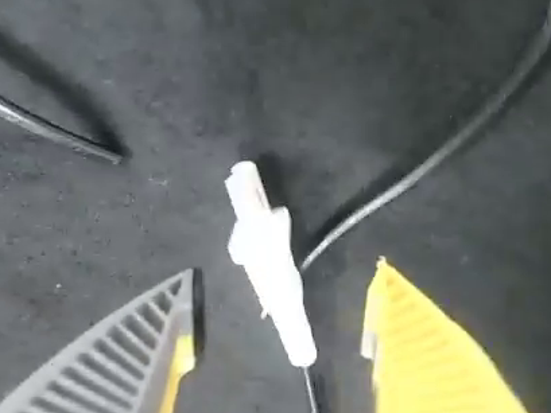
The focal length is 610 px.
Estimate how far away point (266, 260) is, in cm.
15.6
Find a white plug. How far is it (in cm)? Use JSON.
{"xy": [259, 248], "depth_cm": 15.6}
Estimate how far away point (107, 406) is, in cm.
9.0
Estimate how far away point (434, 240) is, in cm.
16.0
